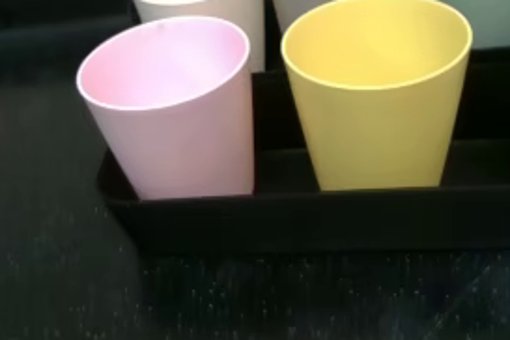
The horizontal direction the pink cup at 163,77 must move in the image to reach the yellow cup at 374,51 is right.
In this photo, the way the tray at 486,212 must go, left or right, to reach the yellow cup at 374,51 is left.
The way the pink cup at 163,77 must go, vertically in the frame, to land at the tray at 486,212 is down.
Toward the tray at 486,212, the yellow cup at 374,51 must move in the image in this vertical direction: down.
